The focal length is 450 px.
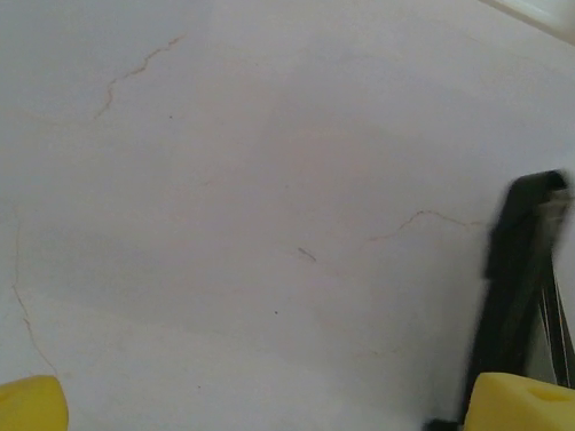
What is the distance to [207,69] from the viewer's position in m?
0.312

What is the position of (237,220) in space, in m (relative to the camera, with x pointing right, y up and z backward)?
(-0.030, -0.003, -0.267)

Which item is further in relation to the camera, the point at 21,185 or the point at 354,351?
the point at 354,351

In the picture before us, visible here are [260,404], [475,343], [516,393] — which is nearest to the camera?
[516,393]

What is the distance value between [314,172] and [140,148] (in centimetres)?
11.3

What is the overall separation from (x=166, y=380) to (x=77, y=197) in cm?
10.9

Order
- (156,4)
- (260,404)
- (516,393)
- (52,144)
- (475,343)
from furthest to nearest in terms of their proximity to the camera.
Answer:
(156,4) > (475,343) > (52,144) > (260,404) > (516,393)

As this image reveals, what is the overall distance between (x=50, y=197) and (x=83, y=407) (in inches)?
4.30

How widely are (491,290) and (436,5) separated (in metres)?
0.301

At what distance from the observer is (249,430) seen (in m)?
0.216

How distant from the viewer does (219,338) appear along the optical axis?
9.10 inches

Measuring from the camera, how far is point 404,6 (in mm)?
434

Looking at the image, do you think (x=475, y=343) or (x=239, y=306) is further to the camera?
(x=475, y=343)

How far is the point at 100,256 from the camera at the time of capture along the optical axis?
0.747 feet

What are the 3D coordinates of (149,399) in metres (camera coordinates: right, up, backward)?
(-0.065, -0.087, -0.206)

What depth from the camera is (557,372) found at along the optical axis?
0.269 meters

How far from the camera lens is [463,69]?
1.382 ft

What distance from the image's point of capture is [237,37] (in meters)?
0.337

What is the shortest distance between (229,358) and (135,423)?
54 millimetres

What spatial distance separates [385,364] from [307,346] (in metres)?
0.049

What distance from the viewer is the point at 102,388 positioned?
20.1 cm

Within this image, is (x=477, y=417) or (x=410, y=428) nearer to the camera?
(x=477, y=417)

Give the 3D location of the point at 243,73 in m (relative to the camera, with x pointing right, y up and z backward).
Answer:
(-0.032, 0.101, -0.322)
